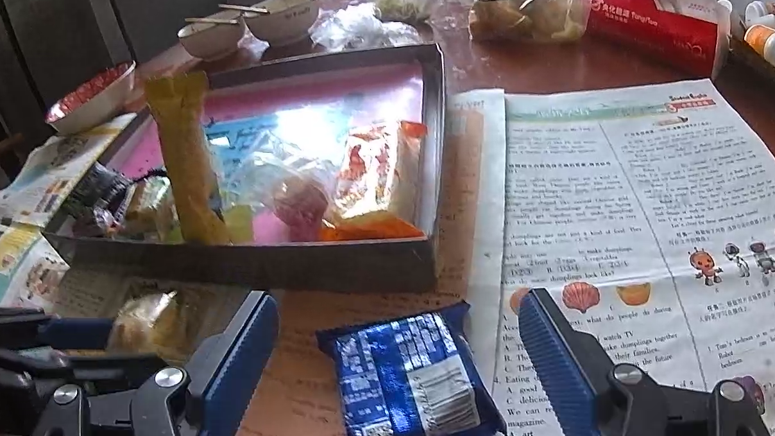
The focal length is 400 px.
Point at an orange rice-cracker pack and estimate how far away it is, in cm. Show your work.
Position in the image: (378, 178)
Edges: (336, 179), (418, 182)
Size in the image = sqrt((418 - 336)**2 + (182 - 179)**2) = 82 px
Actual size ~ 4.5 cm
Distance = focal length * actual size / size in the image = 400 * 4.5 / 82 = 22.0 cm
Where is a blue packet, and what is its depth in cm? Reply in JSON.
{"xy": [414, 395], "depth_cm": 13.3}
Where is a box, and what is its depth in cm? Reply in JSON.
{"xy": [349, 264], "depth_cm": 18.2}
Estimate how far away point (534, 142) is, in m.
0.274
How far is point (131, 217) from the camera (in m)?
0.204
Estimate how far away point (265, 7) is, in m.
0.542
